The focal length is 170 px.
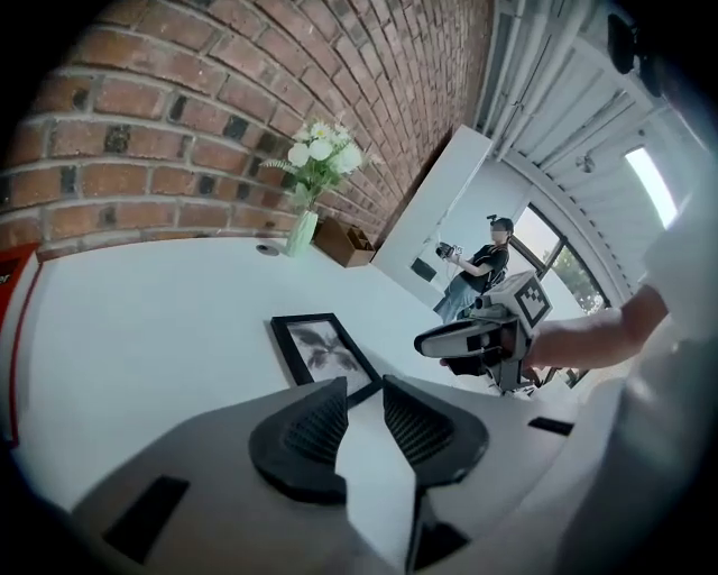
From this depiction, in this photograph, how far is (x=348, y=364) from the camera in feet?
0.753

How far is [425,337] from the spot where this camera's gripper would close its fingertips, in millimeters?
136

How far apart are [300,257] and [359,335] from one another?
0.273m

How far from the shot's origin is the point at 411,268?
1206 millimetres

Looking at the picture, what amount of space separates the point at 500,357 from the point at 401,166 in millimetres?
975

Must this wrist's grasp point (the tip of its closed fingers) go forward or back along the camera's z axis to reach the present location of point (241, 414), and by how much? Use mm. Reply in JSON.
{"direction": "back", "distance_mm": 55}

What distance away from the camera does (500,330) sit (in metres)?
0.174

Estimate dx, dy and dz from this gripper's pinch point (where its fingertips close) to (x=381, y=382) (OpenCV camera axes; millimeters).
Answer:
(21, 81, 119)

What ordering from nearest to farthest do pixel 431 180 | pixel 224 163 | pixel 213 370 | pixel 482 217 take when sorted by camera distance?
pixel 213 370 < pixel 224 163 < pixel 431 180 < pixel 482 217

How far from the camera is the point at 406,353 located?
355mm

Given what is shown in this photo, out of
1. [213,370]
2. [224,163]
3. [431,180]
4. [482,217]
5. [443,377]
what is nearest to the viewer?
[213,370]

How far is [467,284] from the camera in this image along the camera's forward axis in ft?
4.389

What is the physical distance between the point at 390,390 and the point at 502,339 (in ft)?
0.579

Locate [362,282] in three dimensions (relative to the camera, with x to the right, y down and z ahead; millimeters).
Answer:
(3, -26, 546)

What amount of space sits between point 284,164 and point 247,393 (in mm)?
351

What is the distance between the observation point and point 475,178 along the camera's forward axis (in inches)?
71.68

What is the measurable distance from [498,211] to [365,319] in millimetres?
2609

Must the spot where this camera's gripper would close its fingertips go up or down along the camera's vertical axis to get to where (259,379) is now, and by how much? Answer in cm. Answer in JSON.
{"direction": "down", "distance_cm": 4.4}

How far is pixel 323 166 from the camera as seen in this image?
0.924 feet

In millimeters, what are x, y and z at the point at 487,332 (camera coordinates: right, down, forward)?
(154, 52, 177)

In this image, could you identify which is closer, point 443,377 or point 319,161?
point 319,161

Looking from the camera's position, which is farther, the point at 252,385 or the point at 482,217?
the point at 482,217

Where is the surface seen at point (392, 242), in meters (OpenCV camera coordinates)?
(0.220, -0.356, 1.204)

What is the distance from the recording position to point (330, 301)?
356mm

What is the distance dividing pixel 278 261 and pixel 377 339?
285mm

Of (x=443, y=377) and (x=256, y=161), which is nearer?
(x=256, y=161)

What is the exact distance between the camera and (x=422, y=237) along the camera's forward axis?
1.121 meters
